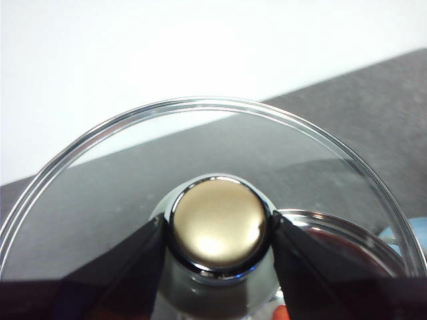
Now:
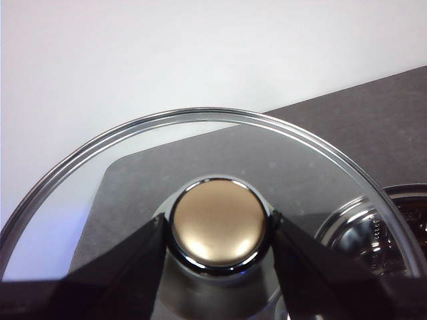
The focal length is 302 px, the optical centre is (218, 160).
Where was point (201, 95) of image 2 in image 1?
[59, 124]
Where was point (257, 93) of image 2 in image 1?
hidden
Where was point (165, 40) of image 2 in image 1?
[5, 62]
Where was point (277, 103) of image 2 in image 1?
[150, 131]
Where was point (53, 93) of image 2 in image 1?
out of view
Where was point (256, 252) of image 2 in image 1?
moved
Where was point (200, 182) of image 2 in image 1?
moved
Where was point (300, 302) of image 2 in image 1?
on the gripper
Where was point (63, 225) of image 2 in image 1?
out of view
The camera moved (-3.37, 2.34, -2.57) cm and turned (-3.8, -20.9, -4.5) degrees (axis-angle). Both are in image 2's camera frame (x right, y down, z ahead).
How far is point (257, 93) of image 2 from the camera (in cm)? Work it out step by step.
Match in image 1: hidden, so can't triangulate
Depth ≈ 75.1 cm
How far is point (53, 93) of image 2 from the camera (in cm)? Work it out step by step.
Match in image 1: out of view, so can't triangulate
Depth ≈ 71.1 cm
